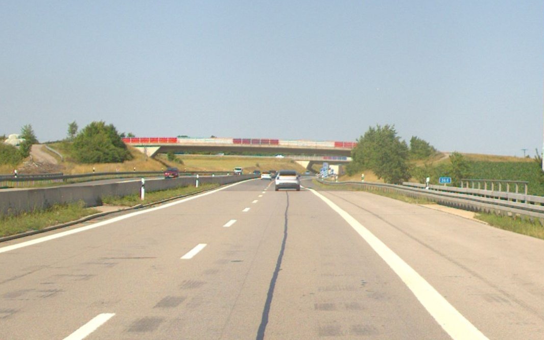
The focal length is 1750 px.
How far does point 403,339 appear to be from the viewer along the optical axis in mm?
16194

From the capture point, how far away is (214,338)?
1637cm

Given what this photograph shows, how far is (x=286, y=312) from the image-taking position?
63.5 feet

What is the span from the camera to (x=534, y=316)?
18.8 m

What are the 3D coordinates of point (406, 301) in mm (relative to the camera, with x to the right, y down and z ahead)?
(1593, 1552, 20678)

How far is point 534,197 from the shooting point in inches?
1986

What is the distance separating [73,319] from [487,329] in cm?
437

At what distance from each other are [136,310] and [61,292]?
3.13m

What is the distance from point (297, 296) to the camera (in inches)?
849

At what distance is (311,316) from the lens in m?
18.8

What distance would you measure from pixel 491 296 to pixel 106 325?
5.93 meters

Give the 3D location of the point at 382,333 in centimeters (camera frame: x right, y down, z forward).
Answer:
(107, 157, 1689)

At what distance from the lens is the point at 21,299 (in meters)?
21.2

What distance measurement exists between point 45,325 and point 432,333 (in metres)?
3.84

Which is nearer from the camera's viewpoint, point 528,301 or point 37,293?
point 528,301

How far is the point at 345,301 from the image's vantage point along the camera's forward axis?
67.8 feet

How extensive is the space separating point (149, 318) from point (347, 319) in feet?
6.86

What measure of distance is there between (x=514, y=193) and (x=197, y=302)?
35.5 meters

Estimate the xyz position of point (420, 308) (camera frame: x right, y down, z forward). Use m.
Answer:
(1.68, 1.56, 19.72)
